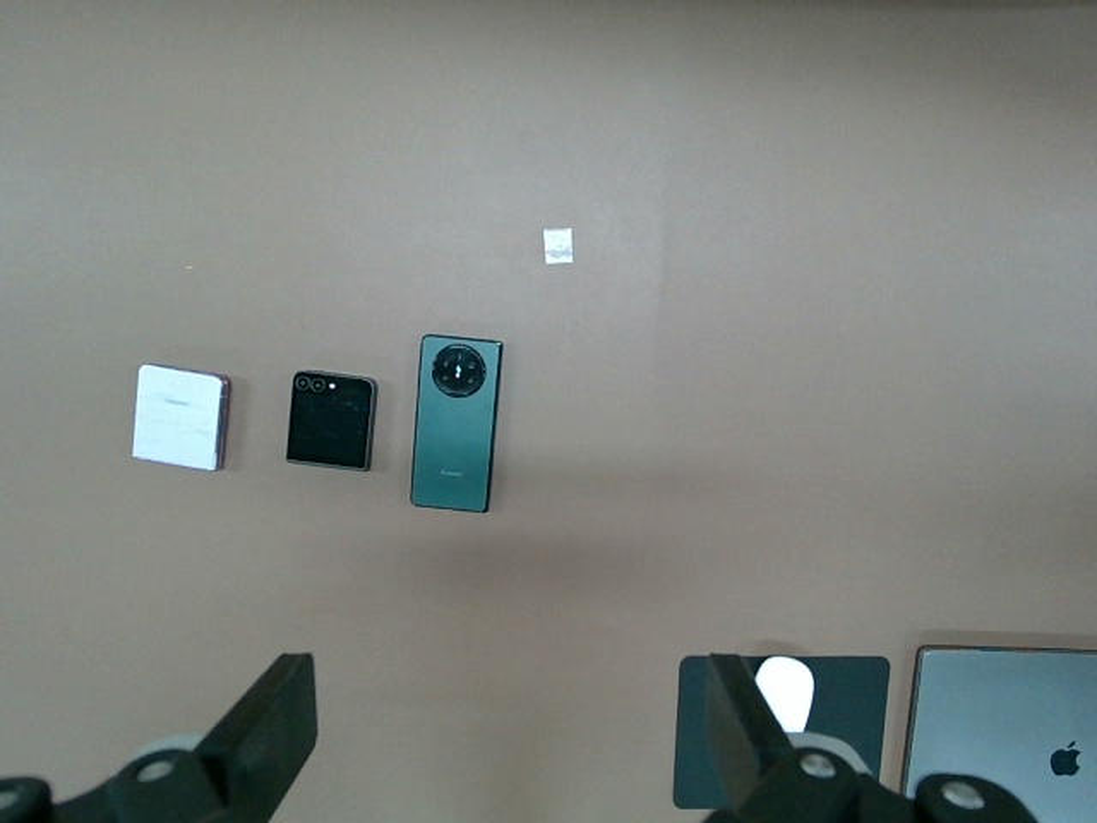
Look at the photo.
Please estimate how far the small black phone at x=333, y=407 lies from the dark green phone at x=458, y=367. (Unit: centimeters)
Somewhere around 12 cm.
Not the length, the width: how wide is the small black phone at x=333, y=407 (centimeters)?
I'd say 7 cm.
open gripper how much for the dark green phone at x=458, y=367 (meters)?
Just about 0.07 m.
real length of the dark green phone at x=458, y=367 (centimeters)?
Roughly 15 cm at its longest.
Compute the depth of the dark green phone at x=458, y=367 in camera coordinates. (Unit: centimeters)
The dark green phone at x=458, y=367 sits about 58 cm away.
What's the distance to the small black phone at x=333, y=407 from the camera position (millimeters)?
Somewhere near 586 mm.
